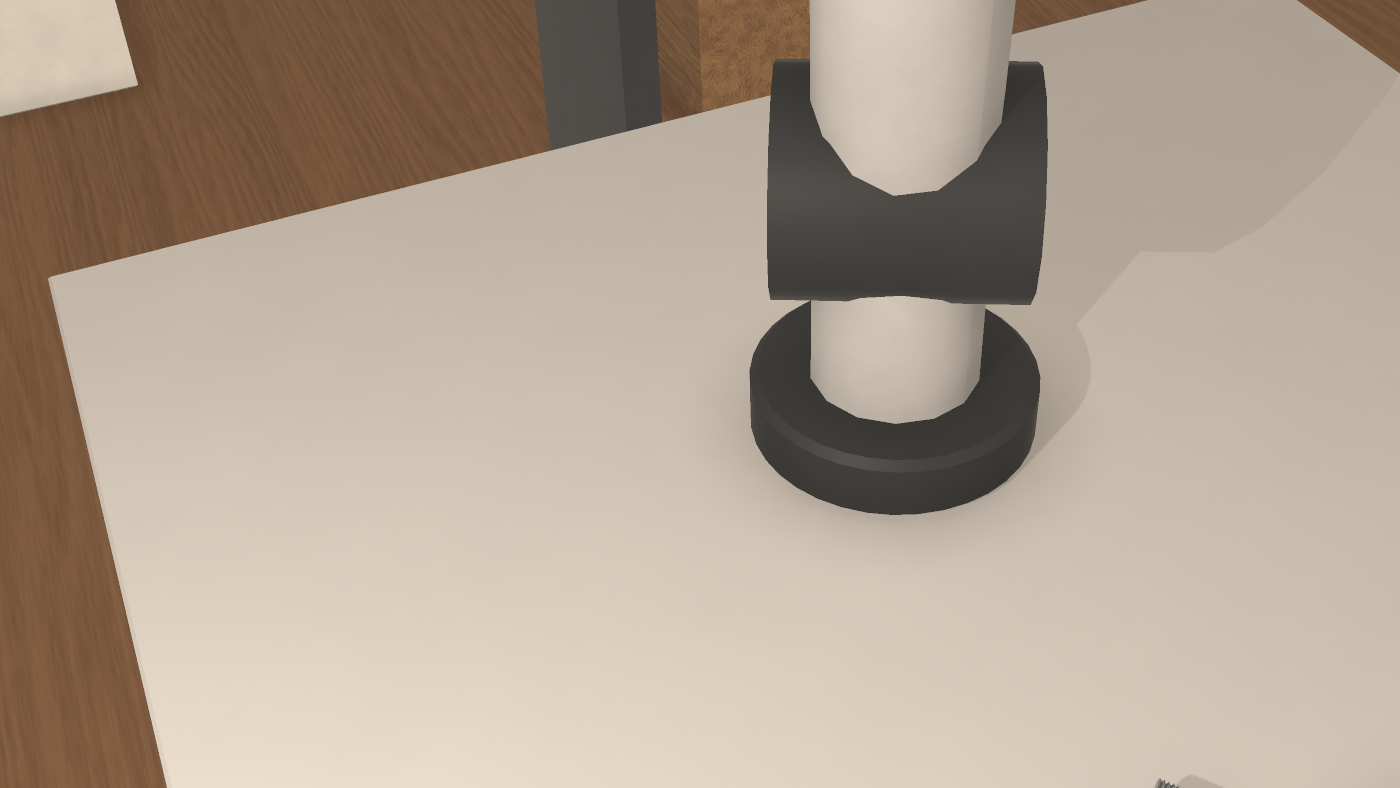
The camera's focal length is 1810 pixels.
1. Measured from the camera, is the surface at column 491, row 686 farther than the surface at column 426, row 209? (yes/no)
no
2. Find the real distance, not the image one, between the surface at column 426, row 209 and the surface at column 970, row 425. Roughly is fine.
373 millimeters
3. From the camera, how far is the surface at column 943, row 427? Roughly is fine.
839 millimeters
